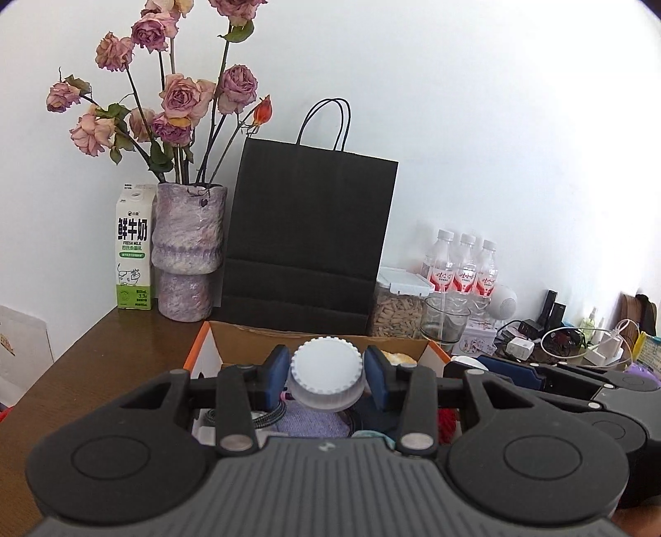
Measured from the camera, the white ribbed cap at [326, 380] is 13.0cm away.
The camera sees pixel [79, 328] at a depth of 59.7cm.
Of the two, pixel [339, 24] and pixel [126, 377], the farther is pixel [339, 24].
